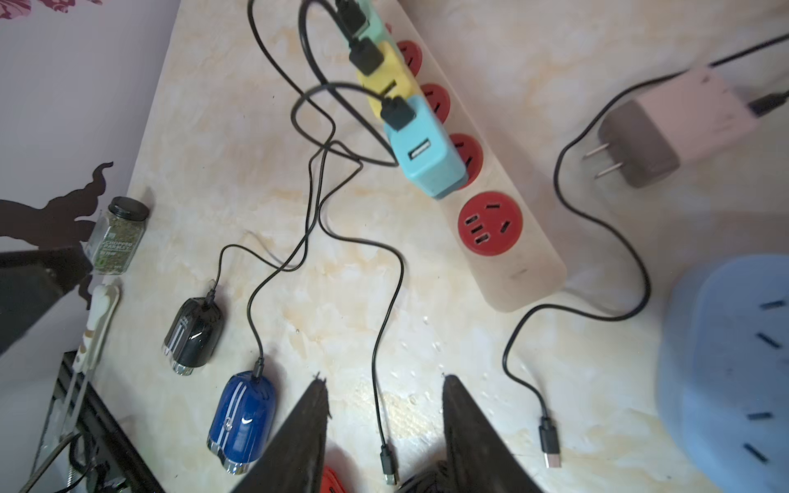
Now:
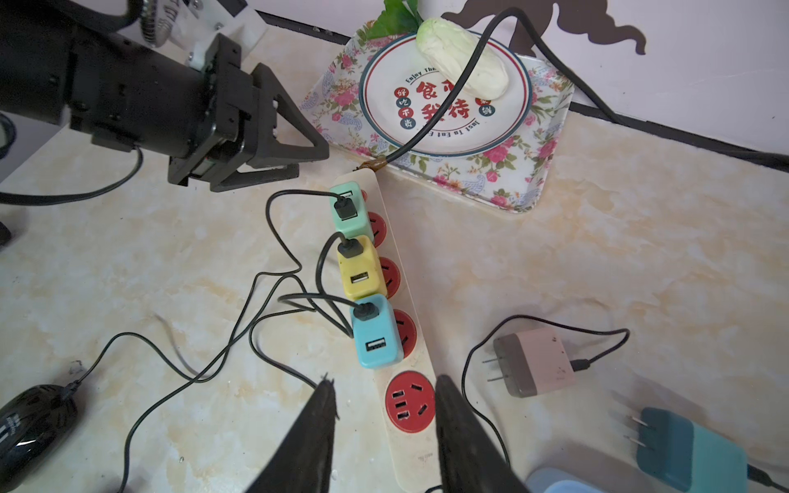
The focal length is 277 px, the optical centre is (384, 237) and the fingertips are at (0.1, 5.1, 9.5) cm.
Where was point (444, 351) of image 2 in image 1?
[529, 170]
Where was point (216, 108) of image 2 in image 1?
out of view
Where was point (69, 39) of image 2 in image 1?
out of view
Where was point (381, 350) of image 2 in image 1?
[427, 152]
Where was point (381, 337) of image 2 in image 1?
[425, 140]
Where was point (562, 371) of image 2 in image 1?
[728, 117]
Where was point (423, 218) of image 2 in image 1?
[470, 29]
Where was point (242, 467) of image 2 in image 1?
[343, 328]
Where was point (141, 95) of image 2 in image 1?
out of view
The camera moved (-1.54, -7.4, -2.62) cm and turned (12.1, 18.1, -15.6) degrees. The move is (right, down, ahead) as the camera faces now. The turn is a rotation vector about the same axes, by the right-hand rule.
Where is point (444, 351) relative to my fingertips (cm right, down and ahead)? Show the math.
Same point in image 1: (529, 170)
Lens distortion: small, but non-square pixels can throw off triangulation
Depth ≈ 24.3 cm
Right of the camera ≈ 5.3 cm
Down from the camera ≈ 9.4 cm
Offset = (right, down, depth) − fingertips = (5.3, 9.4, 24.3) − (0.1, 5.1, 9.5) = (5.2, 4.3, 14.8) cm
Is that point where the fingertips would close? no
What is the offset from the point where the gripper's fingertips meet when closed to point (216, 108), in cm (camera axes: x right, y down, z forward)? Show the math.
Same point in image 1: out of view, so can't triangulate
Depth ≈ 16.8 cm
Right of the camera ≈ -10.2 cm
Down from the camera ≈ -7.3 cm
Offset = (right, down, depth) − fingertips = (-10.2, -7.3, 16.8) − (0.1, 5.1, 9.5) = (-10.3, -12.4, 7.3) cm
Is that point where the fingertips would close? no
